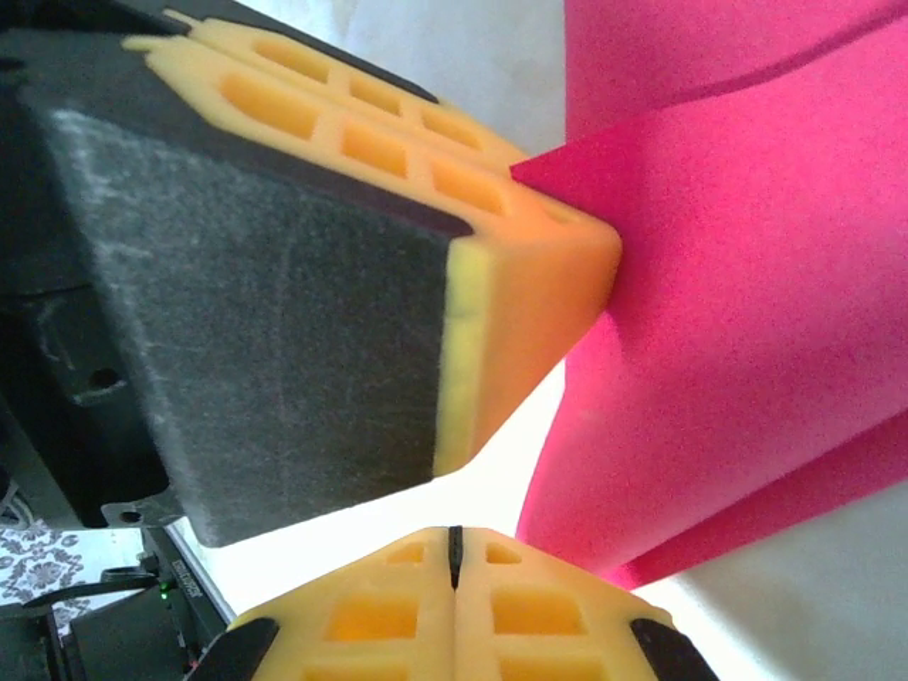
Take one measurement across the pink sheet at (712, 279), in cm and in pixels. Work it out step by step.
Real span ≈ 6.7 cm
Endpoints: (710, 98), (716, 553)
Span in pixels = √((716 - 710)² + (553 - 98)²) = 455 px
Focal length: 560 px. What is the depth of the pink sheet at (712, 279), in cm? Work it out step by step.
Depth = focal length × real span / span in pixels = 560 × 6.7 / 455 = 8.2 cm
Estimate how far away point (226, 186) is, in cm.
4.5
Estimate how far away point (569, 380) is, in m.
0.10
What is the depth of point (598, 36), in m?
0.09
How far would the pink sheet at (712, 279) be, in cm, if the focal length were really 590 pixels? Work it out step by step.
Depth = focal length × real span / span in pixels = 590 × 6.7 / 455 = 8.7 cm
